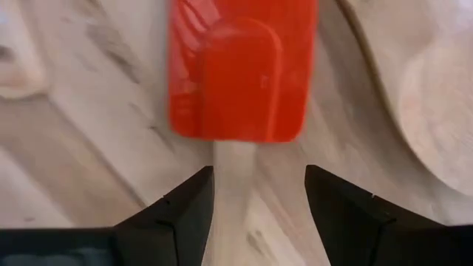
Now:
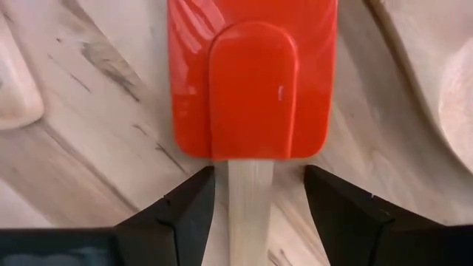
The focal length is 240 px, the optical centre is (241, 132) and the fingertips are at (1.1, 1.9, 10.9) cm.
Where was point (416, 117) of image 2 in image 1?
[381, 114]
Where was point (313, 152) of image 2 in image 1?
[290, 138]
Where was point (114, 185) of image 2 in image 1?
[109, 162]
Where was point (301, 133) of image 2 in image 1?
[280, 120]
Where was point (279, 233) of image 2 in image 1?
[257, 213]
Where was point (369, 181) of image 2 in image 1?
[341, 170]
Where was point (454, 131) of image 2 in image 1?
[412, 129]
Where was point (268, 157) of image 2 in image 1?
[250, 139]
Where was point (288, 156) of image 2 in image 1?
[268, 140]
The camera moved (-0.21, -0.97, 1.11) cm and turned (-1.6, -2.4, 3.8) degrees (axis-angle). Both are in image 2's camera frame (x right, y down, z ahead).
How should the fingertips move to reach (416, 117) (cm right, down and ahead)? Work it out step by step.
Match in image 1: (381, 114)
Lens distortion: small
Without the rotation = (381, 114) rotated by (1.6, 2.4, -3.8) degrees = (393, 97)
Disparity in x = 393 - 416 = -23 px
Pixels from centre = 393 - 241 = 152 px
Depth = (focal length * move right - pixels from centre * move ahead) / disparity = (240 * (-0.21) - 152 * 1.11) / (-23) = (-50.4 - 168.72) / (-23) = -219.12 / (-23) = 9.5 cm
Right of the camera = (x - centre x) * depth / focal length = (416 - 241) * 9.5 / 240 = 6.9 cm
Down from the camera = (y - centre y) * depth / focal length = (117 - 132) * 9.5 / 240 = -0.6 cm
From the fingertips = (right, down, depth) - fingertips = (6.9, -0.6, 9.5) - (1.1, 1.9, 10.9) = (5.8, -2.5, -1.4) cm
Would the fingertips close on that exact spot? no
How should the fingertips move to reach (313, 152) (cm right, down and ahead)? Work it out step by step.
Match in image 1: (290, 138)
Lens distortion: small
Without the rotation = (290, 138) rotated by (1.6, 2.4, -3.8) degrees = (301, 128)
Disparity in y = 128 - 152 = -24 px
Pixels from centre = 128 - 132 = -4 px
Depth = (focal length * move down - pixels from centre * move ahead) / disparity = (240 * (-0.97) - (-4) * 1.11) / (-24) = (-232.8 - (-4.44)) / (-24) = -228.36 / (-24) = 9.5 cm
Right of the camera = (x - centre x) * depth / focal length = (313 - 241) * 9.5 / 240 = 2.9 cm
Down from the camera = (y - centre y) * depth / focal length = (152 - 132) * 9.5 / 240 = 0.8 cm
From the fingertips = (right, down, depth) - fingertips = (2.9, 0.8, 9.5) - (1.1, 1.9, 10.9) = (1.8, -1.1, -1.4) cm
Would the fingertips close on that exact spot? maybe
